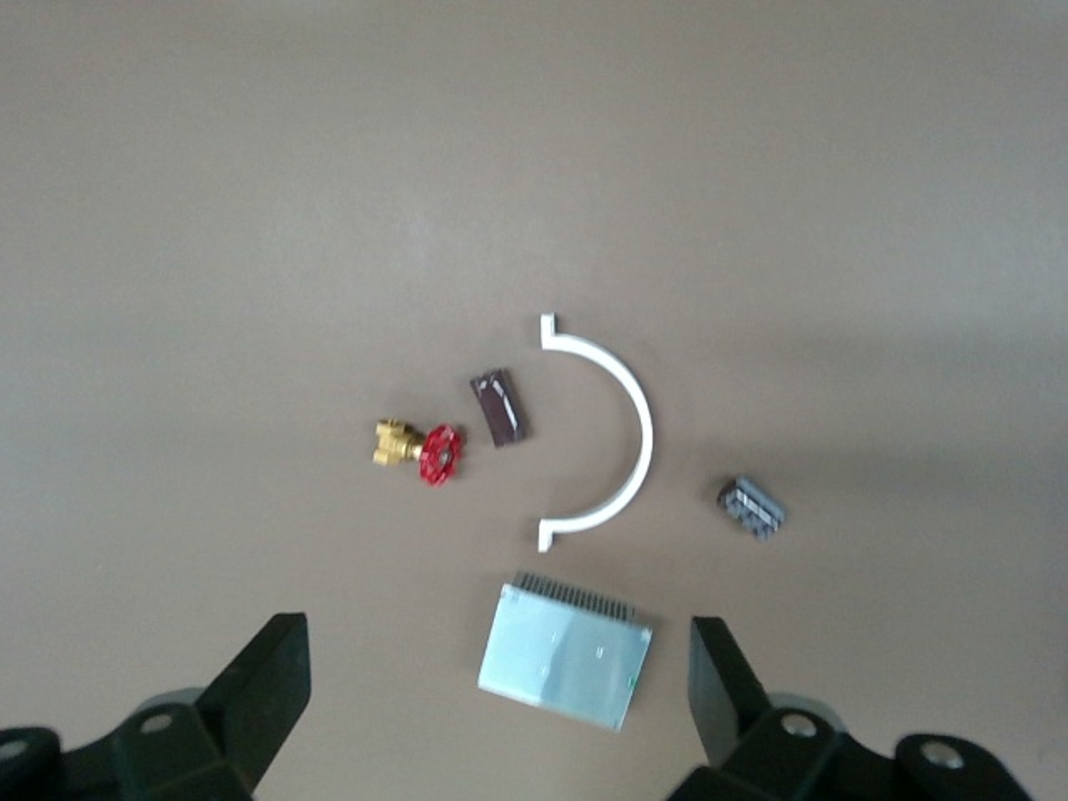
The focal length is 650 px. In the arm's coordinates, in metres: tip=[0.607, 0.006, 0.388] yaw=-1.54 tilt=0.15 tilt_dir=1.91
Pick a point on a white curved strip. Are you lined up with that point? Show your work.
White curved strip: at (564, 342)
Spot straight below the gripper: (593, 419)
Error right in the image ≈ -0.021 m
Error up in the image ≈ 0.066 m
Image right, in the arm's axes = (cos(yaw), sin(yaw)) = (cos(-1.54), sin(-1.54)) = (0.031, -1.000)
Image up, in the arm's axes = (-sin(yaw), cos(yaw)) = (1.000, 0.031)
Move = error right * image right + error up * image up = -0.021 * (0.031, -1.000) + 0.066 * (1.000, 0.031) = (0.065, 0.023) m
Goal = tip + move = (0.607, 0.006) + (0.065, 0.023) = (0.672, 0.029) m
Length of the move = sqrt(0.065^2 + 0.023^2) = 0.069 m
Lined up (within 0.02 m)? 0.069 >= 0.02, so no
